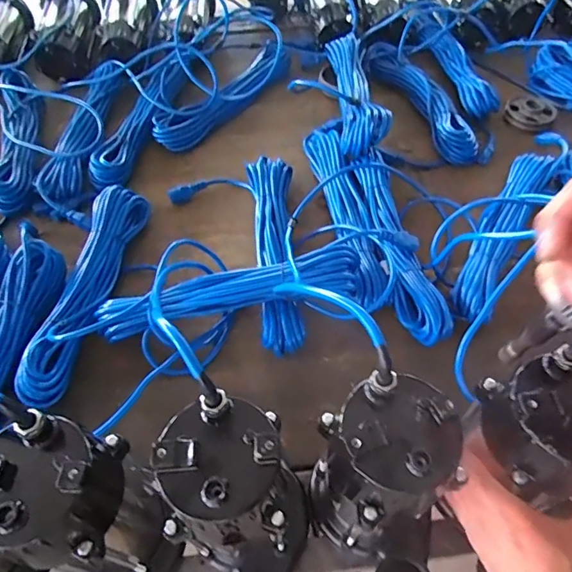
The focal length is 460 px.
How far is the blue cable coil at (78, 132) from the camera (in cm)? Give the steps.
Opposite edges: (118, 67), (50, 199)
True span ≈ 26.6 cm
Span in the image = sqrt((118 - 50)^2 + (199 - 67)^2) = 148 px
Distance from the camera = focal length * true span / span in the image = 460 * 26.6 / 148 = 82.7 cm
